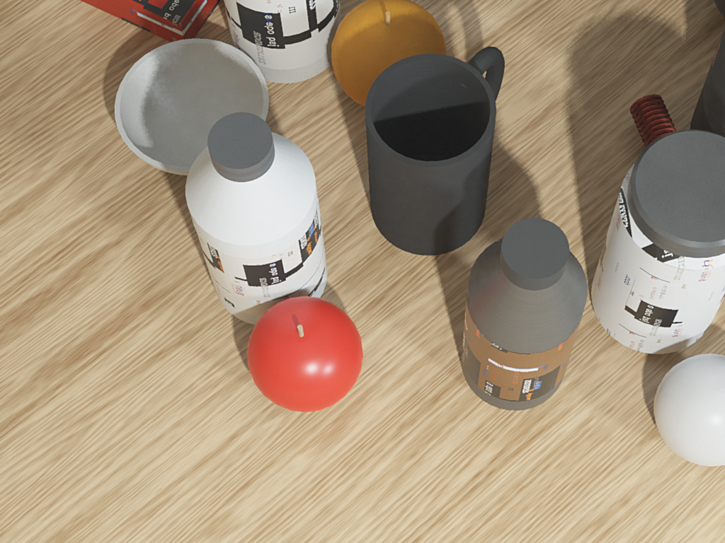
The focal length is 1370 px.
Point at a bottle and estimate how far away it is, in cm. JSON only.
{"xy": [256, 217], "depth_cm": 65.0}
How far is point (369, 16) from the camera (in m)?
0.76
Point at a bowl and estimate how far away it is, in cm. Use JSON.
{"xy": [185, 100], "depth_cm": 80.9}
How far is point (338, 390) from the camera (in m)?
0.70
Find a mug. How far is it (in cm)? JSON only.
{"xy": [432, 128], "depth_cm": 76.2}
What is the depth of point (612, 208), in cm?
77.5
